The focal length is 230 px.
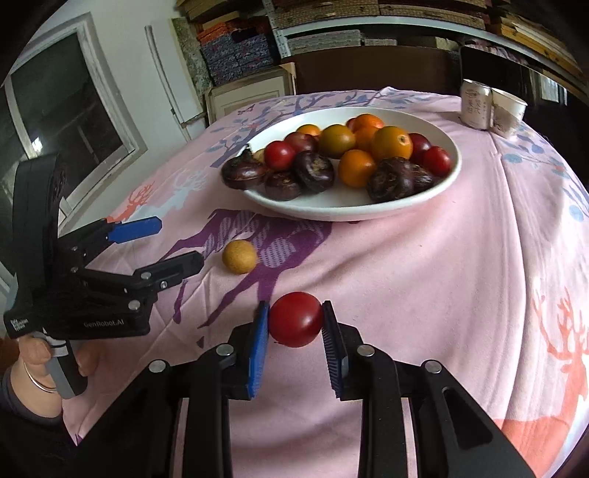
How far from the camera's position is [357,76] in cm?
84.9

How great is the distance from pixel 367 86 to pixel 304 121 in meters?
0.905

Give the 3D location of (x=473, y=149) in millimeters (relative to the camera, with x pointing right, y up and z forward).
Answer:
(251, 144, 223)

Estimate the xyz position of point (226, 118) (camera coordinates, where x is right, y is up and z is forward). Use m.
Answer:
(-0.204, 0.390, 0.565)

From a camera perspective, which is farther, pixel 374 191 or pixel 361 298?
pixel 374 191

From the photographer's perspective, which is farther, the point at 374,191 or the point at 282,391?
the point at 374,191

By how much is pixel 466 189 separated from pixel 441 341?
163 millimetres

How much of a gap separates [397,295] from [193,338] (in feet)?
0.489

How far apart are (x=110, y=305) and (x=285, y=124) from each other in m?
0.314

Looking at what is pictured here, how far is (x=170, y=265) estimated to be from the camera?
0.133 metres

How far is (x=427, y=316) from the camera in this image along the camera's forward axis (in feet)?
0.396

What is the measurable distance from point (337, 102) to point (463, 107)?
279 millimetres

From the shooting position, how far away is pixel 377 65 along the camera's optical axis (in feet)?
2.502

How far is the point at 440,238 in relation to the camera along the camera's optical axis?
0.153 meters

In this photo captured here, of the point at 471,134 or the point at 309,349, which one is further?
the point at 471,134

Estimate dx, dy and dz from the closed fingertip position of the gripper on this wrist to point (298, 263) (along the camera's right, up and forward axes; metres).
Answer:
(0.001, 0.026, 0.045)

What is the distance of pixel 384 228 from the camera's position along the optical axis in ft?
0.570

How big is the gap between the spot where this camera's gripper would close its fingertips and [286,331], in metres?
0.023

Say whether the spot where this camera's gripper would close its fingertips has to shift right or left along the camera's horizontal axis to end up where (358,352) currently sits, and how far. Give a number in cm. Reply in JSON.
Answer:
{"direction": "right", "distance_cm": 2.1}

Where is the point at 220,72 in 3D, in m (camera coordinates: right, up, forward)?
(-0.513, 1.216, 1.124)

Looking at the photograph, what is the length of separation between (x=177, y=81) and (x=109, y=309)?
158.3cm

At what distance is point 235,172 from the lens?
0.176 metres

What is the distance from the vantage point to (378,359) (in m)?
0.069

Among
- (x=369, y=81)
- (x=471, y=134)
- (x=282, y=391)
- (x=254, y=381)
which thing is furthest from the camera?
(x=369, y=81)

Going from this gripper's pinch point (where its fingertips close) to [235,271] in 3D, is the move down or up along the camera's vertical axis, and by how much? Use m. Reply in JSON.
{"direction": "up", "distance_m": 0.020}

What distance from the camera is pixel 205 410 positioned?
1.85 inches

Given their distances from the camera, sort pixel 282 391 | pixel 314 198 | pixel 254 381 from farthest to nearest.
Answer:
pixel 314 198 → pixel 282 391 → pixel 254 381
